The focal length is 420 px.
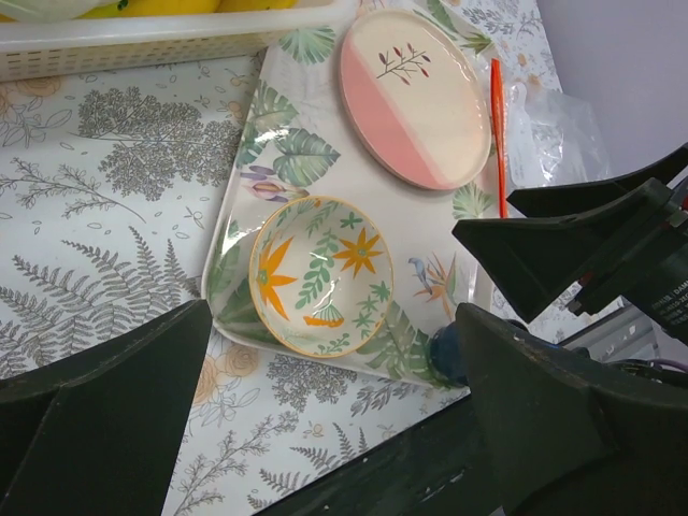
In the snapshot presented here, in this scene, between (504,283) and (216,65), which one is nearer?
(504,283)

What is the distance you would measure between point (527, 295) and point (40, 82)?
1.179 ft

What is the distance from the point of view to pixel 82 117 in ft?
0.990

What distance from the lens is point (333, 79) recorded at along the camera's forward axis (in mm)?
415

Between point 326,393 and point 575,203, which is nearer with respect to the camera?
point 575,203

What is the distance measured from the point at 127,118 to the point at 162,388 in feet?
0.903

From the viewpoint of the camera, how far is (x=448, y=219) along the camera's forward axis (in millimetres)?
465

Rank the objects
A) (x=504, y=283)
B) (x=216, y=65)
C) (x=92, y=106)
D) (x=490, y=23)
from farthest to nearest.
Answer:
(x=490, y=23), (x=216, y=65), (x=92, y=106), (x=504, y=283)

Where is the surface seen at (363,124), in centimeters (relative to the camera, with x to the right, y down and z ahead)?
(2.8, -13.5, 41.3)

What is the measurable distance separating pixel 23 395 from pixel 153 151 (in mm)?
291

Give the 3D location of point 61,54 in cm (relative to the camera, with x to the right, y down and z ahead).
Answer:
(-16.5, -12.5, 25.1)

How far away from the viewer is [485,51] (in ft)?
1.806

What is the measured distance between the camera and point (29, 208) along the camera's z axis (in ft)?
0.908

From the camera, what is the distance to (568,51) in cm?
67.0

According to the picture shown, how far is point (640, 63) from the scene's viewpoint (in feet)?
1.968

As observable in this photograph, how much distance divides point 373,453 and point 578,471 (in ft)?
1.097

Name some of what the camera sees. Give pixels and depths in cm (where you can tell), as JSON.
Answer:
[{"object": "small floral bowl", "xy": [320, 275], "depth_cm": 36.2}, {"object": "clear leaf-patterned tray", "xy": [302, 161]}, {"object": "pink-and-cream plate", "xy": [425, 97], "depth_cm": 46.5}]

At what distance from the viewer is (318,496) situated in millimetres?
345
